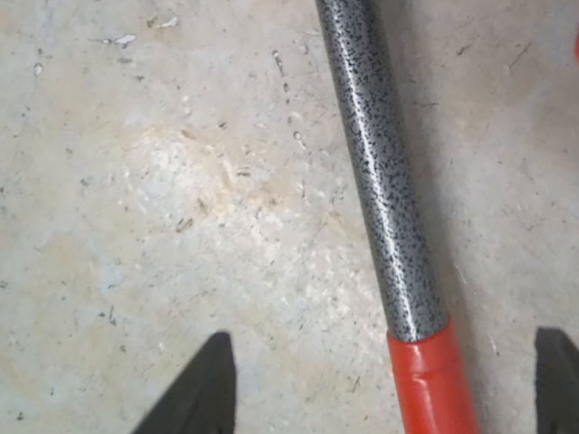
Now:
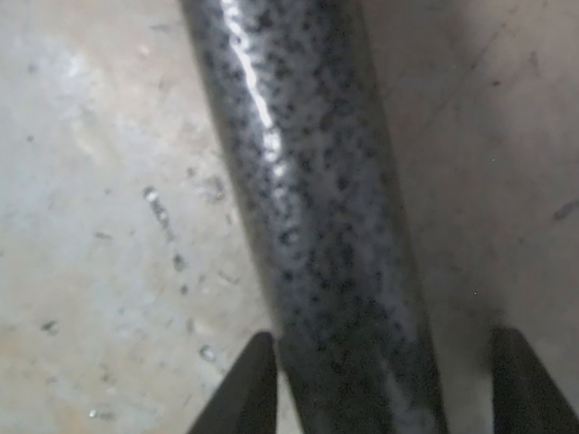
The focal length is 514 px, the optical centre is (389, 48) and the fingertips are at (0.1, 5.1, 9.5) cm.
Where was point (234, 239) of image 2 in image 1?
[314, 72]
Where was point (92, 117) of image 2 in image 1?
[252, 18]
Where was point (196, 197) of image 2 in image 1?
[295, 54]
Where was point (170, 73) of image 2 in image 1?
out of view
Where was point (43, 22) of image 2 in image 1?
out of view
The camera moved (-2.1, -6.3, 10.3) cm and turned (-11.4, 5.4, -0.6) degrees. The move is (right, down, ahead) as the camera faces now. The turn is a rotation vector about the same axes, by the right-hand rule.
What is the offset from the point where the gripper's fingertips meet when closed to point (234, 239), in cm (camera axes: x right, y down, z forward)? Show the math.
Same point in image 1: (314, 72)
Lens distortion: small
With the camera's turn undone = (314, 72) rotated by (11.4, -5.4, 0.6) degrees = (263, -33)
Shift in y = -33 − 239 = -272 px
Pixels from centre = -33 − 48 = -81 px
Depth = (focal length × move down − pixels from centre × move ahead) / shift = (514 × (-6.3) − (-81) × 10.3) / (-272) = (-3238.2 − (-834.3)) / (-272) = -2403.9 / (-272) = 8.8 cm
Right of the camera ≈ -2.7 cm
Down from the camera ≈ 3.1 cm
Offset = (right, down, depth) − fingertips = (-2.7, 3.1, 8.8) − (0.1, 5.1, 9.5) = (-2.8, -2.0, -0.7) cm
Between the fingers? no
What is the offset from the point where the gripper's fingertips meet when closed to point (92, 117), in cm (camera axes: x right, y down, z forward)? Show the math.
Same point in image 1: (252, 18)
Lens distortion: small
With the camera's turn undone = (252, 18) rotated by (11.4, -5.4, 0.6) degrees = (194, -92)
Shift in y = -92 − 117 = -209 px
Pixels from centre = -92 − 48 = -140 px
Depth = (focal length × move down − pixels from centre × move ahead) / shift = (514 × (-6.3) − (-140) × 10.3) / (-209) = (-3238.2 − (-1442)) / (-209) = -1796.2 / (-209) = 8.6 cm
Right of the camera = (x − centre x) × depth / focal length = (92 − 389) × 8.6 / 514 = -5.0 cm
Down from the camera = (y − centre y) × depth / focal length = (117 − 48) × 8.6 / 514 = 1.2 cm
Offset = (right, down, depth) − fingertips = (-5.0, 1.2, 8.6) − (0.1, 5.1, 9.5) = (-5.1, -3.9, -0.9) cm
Between the fingers? no
